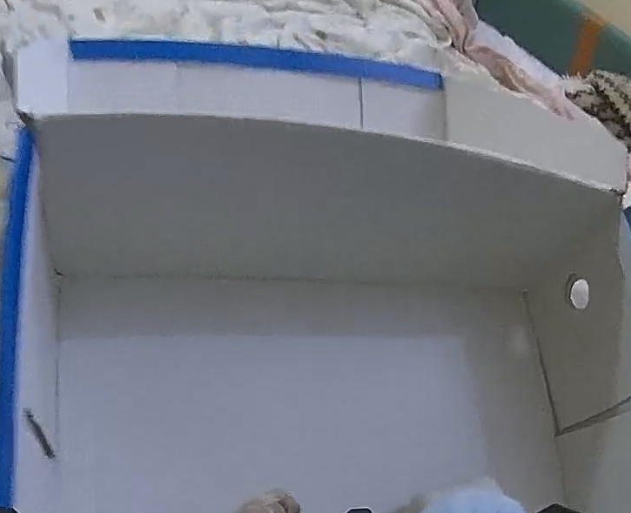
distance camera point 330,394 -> roughly 29.7cm
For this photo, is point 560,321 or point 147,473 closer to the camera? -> point 147,473
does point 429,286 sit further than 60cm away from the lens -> no
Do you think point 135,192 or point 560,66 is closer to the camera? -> point 135,192
